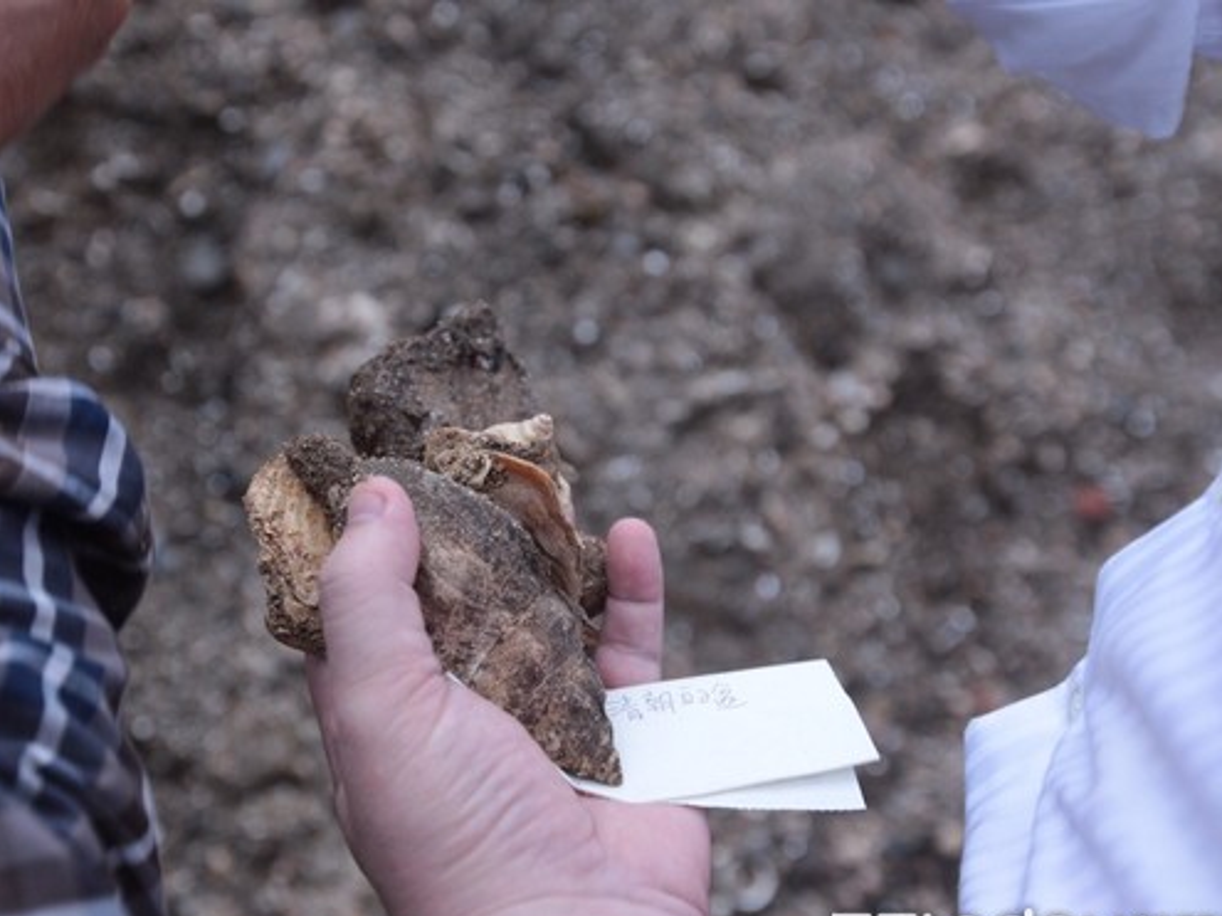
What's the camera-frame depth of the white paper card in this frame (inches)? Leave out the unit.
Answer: 21.8
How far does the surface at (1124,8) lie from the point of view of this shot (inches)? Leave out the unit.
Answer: 24.5
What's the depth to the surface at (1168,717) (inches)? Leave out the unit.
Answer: 19.1
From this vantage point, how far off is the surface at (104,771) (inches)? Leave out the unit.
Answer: 19.2
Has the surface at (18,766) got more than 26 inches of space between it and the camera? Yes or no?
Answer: No.
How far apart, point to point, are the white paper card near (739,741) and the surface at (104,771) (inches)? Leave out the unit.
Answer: 6.5
